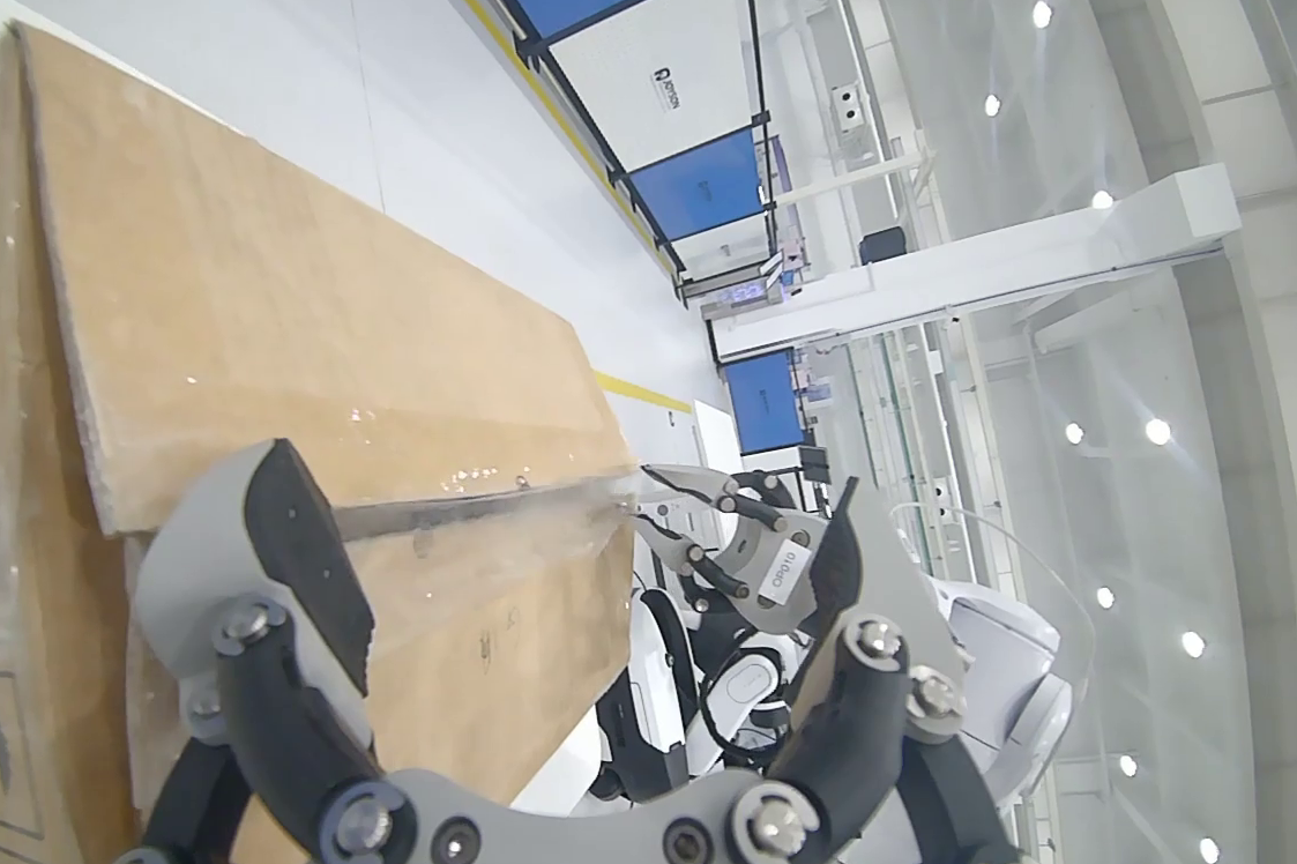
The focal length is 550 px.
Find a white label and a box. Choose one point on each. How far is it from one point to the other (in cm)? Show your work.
White label: at (788, 564), depth: about 31.4 cm
Box: at (84, 292), depth: about 10.4 cm
Offset across the image: about 23.7 cm
Depth offset = 31.4 - 10.4 = 21.0 cm
Distance = sqrt(offset across the image^2 + depth offset^2) = sqrt(23.7^2 + 21.0^2) = 31.7 cm
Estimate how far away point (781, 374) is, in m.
7.630
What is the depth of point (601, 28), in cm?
274.3
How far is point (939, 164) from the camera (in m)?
7.072
